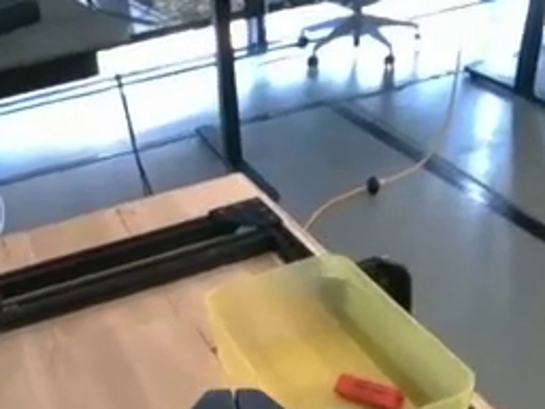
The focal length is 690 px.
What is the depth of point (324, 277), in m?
0.590
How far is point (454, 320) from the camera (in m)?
1.955
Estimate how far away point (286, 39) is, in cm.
373.0
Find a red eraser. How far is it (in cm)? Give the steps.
Location: (377, 395)
Endpoints: (338, 384), (403, 402)
Span in pixels = √((403 − 338)² + (402 − 384)²) = 67 px
True span ≈ 5.0 cm
Distance from the camera = focal length × true span / span in pixels = 690 × 5.0 / 67 = 51.5 cm
